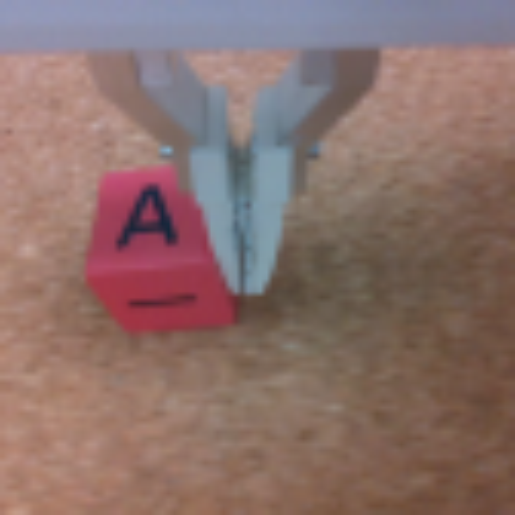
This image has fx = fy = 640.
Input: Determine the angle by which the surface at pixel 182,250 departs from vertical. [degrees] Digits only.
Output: 82
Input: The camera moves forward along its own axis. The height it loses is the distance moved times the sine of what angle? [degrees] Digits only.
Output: 55
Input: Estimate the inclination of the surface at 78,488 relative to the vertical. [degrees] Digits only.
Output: 90
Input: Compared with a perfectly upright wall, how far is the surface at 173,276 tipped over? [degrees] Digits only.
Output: 4
